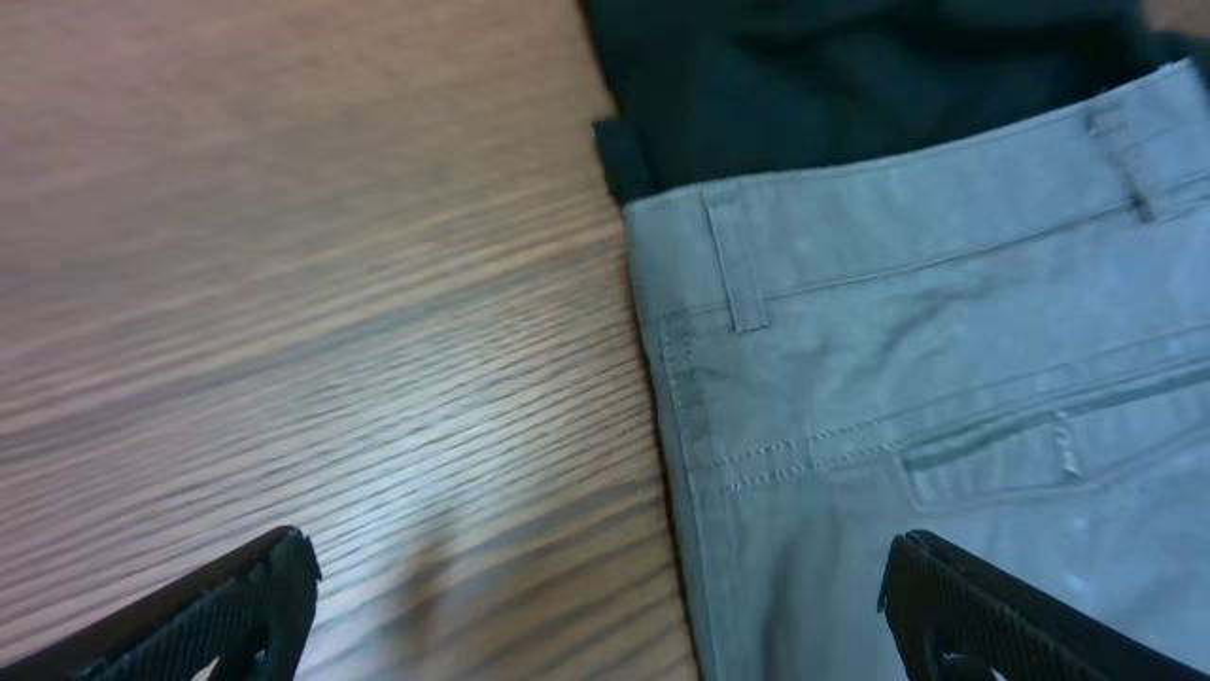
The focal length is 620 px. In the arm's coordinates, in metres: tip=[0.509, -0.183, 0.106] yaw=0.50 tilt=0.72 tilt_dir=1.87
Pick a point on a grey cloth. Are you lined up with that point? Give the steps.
Grey cloth: at (927, 311)
Where the gripper would land, going straight down: (542, 535)
Offset right in the image ≈ 0.119 m
Offset up in the image ≈ 0.070 m
Image right, in the arm's axes = (cos(yaw), sin(yaw)) = (cos(0.50), sin(0.50)) = (0.878, 0.479)
Image up, in the arm's axes = (-sin(yaw), cos(yaw)) = (-0.479, 0.878)
Move = offset right × image right + offset up × image up = 0.119 × (0.878, 0.479) + 0.070 × (-0.479, 0.878) = (0.071, 0.118) m
New position = tip + move = (0.509, -0.183) + (0.071, 0.118) = (0.580, -0.065) m
Length of the move = √(0.071² + 0.118²) = 0.138 m
Lined up (within 0.02 m)? 0.138 ≥ 0.02, so no
